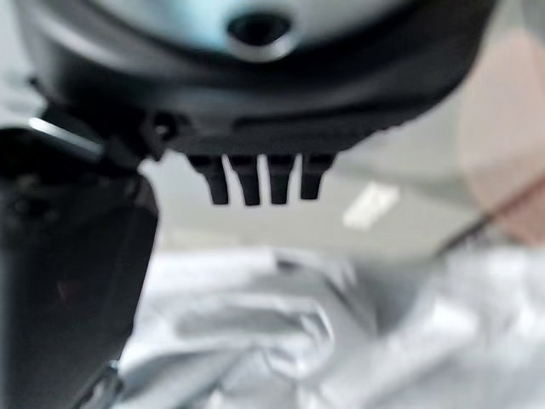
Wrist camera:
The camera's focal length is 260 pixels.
- What distance is pixel x=18, y=301 from the camera at?
- 1.9 in
- Determine whether pixel x=396, y=233 or pixel x=25, y=312 is closer to the camera.
- pixel x=25, y=312
- Tell me the distance from the viewpoint to pixel x=423, y=161.
- 23.7 in
